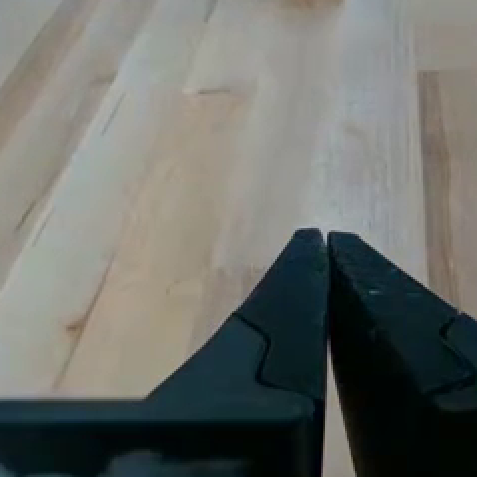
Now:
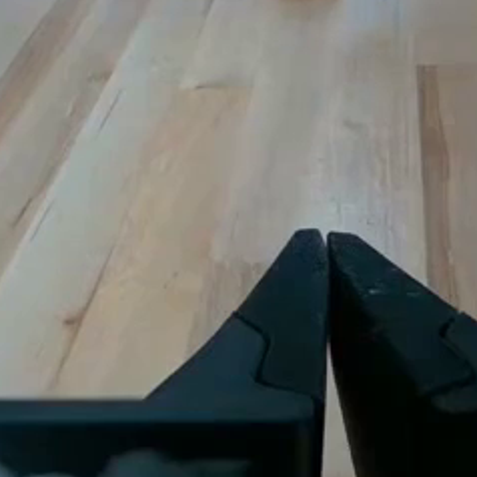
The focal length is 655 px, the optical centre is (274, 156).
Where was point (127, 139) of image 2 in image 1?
[129, 144]
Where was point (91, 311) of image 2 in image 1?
[93, 316]
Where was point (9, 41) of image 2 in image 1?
[11, 46]
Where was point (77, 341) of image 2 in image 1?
[79, 346]
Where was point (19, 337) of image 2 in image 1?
[21, 342]
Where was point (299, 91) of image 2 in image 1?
[300, 96]
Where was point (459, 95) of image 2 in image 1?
[460, 100]
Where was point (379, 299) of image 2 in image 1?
on the gripper
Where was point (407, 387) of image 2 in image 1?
on the gripper
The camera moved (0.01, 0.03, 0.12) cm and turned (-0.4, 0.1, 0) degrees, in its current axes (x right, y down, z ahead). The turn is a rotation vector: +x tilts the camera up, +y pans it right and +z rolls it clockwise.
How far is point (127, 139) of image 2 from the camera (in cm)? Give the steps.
Match in image 1: (129, 144)
Lens distortion: small
With the camera's turn undone = (129, 144) rotated by (0.4, -0.1, 0) degrees = (128, 139)
Disparity in x = 128 - 127 = 1 px, too small to triangulate
Estimated depth ≈ 34.2 cm
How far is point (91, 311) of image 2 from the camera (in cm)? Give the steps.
Match in image 1: (93, 316)
Lens distortion: small
With the camera's turn undone = (93, 316) rotated by (0.4, -0.1, 0) degrees = (92, 311)
Disparity in x = 92 - 91 = 1 px, too small to triangulate
Estimated depth ≈ 25.9 cm
